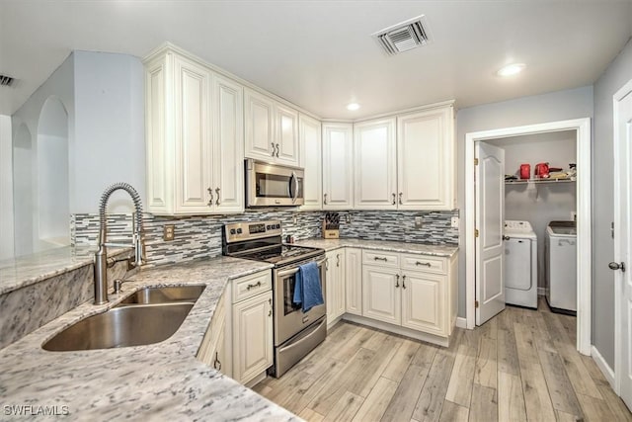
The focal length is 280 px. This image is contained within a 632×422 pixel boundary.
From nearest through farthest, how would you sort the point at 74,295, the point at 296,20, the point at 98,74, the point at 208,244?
1. the point at 74,295
2. the point at 296,20
3. the point at 98,74
4. the point at 208,244

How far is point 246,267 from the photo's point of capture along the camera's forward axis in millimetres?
1984

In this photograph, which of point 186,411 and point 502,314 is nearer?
point 186,411

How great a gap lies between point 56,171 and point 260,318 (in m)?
2.31

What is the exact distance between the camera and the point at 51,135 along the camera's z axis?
2.49m

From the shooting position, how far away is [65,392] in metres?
0.67

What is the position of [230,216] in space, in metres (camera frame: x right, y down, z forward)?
(-0.79, 0.06, 2.57)

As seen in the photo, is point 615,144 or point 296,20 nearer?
point 296,20

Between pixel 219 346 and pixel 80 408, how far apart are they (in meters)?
0.89

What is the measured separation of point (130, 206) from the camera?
1.89 m

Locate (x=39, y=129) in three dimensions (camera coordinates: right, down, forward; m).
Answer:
(-2.44, -0.71, 2.43)

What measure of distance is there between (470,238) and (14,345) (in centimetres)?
331

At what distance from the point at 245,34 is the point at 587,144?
9.46 feet

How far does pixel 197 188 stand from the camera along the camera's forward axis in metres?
1.95

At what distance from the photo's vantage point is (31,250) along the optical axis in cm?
275

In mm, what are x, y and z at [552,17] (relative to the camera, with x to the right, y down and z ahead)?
(1286, -1052, 1503)

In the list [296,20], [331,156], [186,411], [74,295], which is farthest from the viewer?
[331,156]

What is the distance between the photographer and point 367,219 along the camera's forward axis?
3.56 meters

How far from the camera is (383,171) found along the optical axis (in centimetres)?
313

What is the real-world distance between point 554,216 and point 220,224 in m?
4.53

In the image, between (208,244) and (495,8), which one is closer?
(495,8)

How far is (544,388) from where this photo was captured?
1985mm

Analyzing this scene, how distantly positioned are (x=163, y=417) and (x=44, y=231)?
2.95m
